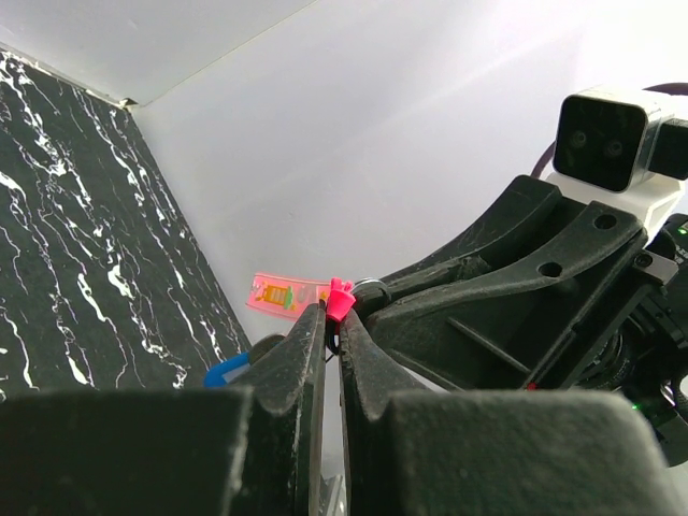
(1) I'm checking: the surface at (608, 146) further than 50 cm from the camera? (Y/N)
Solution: N
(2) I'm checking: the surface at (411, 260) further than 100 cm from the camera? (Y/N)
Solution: N
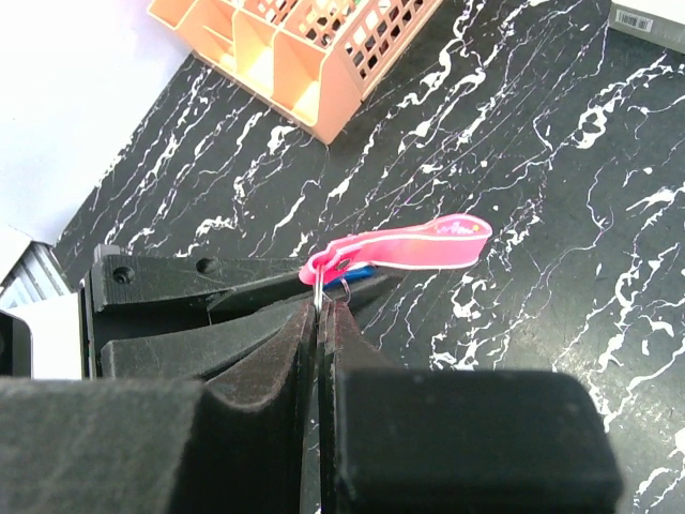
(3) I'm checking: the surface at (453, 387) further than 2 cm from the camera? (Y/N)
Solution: Y
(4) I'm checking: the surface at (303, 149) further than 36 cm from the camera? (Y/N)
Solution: Y
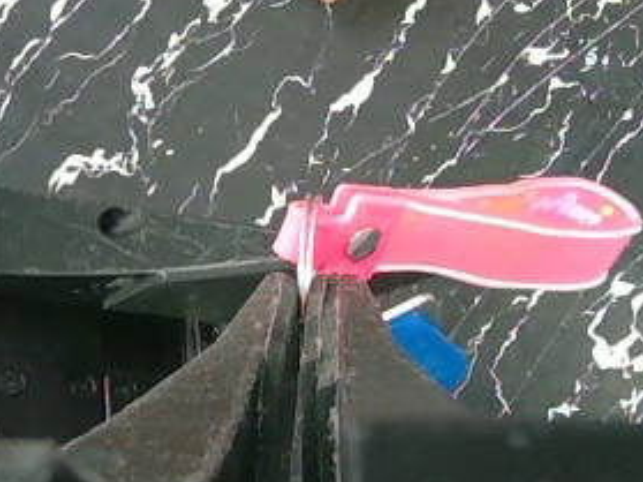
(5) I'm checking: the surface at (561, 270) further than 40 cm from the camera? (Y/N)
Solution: N
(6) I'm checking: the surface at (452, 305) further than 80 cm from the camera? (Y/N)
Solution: N
